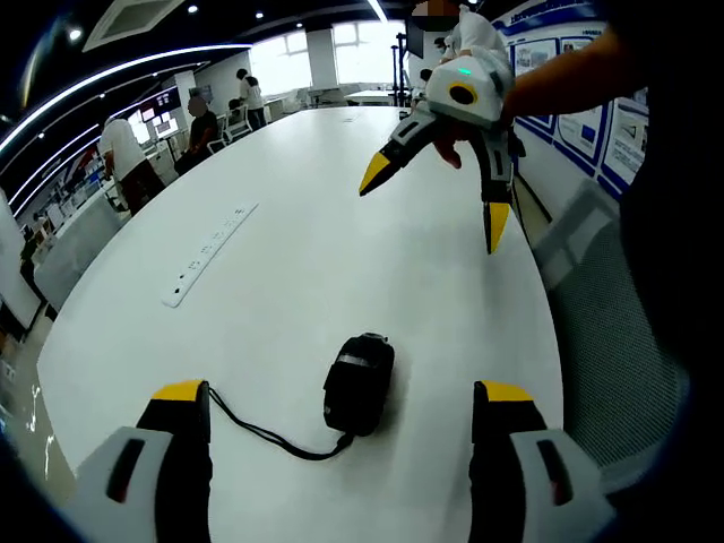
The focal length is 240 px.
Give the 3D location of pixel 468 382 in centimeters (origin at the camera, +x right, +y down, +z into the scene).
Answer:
(12.7, 11.5, 21.8)

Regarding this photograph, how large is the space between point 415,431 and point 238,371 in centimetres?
20.6

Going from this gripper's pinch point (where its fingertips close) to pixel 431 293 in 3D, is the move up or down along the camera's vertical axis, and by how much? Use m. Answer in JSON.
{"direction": "up", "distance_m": 0.037}

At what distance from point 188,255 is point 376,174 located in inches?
15.82

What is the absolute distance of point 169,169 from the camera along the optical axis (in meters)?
2.54

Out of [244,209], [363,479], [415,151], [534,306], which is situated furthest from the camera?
[244,209]

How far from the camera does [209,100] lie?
116.88 inches

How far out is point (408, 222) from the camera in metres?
0.42

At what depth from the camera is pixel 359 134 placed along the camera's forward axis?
35.01 inches

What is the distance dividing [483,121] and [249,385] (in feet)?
1.17

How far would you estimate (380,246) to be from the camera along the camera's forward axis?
37.4cm

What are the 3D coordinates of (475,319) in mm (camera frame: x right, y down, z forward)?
(157, 54, 271)

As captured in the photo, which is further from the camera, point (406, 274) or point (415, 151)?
point (406, 274)

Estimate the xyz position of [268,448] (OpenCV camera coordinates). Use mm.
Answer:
(-83, 172, 183)

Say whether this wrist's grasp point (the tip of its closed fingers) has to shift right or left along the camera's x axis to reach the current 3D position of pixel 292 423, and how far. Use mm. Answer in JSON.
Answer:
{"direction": "left", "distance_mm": 64}

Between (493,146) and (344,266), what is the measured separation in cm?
25.3

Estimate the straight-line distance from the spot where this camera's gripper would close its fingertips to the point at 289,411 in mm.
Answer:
142

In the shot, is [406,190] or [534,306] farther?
[406,190]

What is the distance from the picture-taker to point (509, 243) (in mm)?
365

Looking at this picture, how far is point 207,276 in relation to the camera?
0.35 meters

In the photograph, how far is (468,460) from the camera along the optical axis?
16.0cm

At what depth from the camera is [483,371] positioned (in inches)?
8.81

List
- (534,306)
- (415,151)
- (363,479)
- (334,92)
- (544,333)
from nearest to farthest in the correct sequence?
(363,479), (415,151), (544,333), (534,306), (334,92)

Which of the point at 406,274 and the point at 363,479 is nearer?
the point at 363,479

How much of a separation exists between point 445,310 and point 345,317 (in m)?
0.13

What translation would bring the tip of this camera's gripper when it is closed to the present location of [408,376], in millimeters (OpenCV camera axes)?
(57, 46, 116)

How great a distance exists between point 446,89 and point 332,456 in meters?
0.36
